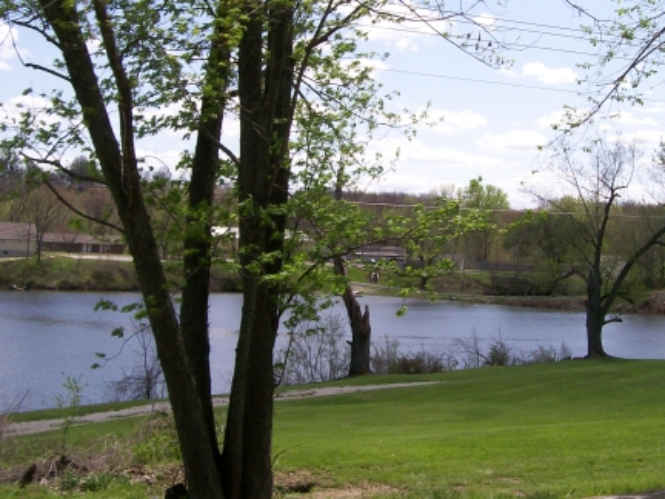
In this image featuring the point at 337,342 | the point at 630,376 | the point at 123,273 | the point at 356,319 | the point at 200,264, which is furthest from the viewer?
the point at 123,273

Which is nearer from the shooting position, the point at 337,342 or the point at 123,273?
the point at 337,342

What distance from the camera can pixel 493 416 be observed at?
20012 mm

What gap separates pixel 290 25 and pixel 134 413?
50.4 feet

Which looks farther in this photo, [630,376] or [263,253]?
[630,376]

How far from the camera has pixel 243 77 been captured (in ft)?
26.6

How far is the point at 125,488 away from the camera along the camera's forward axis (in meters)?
10.9

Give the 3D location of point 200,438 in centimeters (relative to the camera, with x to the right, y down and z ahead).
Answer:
(-117, 168, 784)

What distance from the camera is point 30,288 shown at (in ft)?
192

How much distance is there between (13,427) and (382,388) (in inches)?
481

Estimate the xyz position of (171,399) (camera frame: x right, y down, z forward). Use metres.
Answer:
(-1.41, 1.32, 7.76)

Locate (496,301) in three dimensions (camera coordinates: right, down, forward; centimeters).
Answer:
(1056, 332, 5604)

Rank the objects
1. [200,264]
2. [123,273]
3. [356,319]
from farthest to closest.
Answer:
[123,273]
[356,319]
[200,264]

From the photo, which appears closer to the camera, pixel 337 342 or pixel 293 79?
pixel 293 79

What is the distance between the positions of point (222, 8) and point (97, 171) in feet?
5.95

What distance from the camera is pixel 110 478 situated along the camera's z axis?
1127cm

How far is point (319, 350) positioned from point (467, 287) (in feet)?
67.4

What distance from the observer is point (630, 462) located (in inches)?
456

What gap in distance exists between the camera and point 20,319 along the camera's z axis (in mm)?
43055

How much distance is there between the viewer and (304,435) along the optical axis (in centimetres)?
1653

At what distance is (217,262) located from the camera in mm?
7701

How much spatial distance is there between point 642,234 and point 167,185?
3824 cm

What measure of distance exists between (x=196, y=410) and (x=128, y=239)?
64.3 inches
